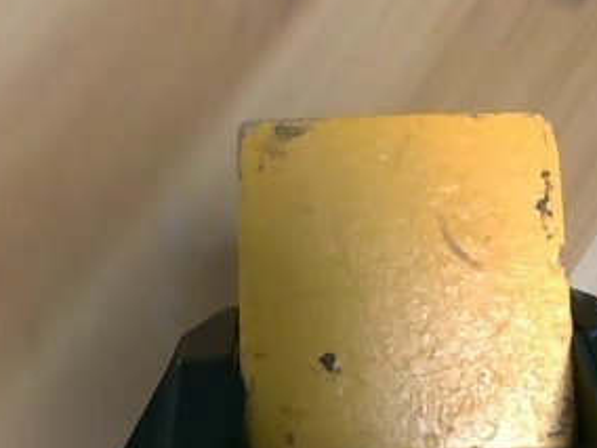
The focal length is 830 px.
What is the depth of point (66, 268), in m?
0.165
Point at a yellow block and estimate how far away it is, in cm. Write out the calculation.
Pixel: (404, 291)
Edge pixels: (241, 289), (566, 282)
Apparent size = √((566 − 241)² + (289 − 282)²) = 325 px
Actual size ≈ 4.0 cm
Distance = focal length × actual size ÷ apparent size = 830 × 4.0 ÷ 325 = 10.2 cm
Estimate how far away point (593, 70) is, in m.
0.182
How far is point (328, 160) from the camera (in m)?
0.105
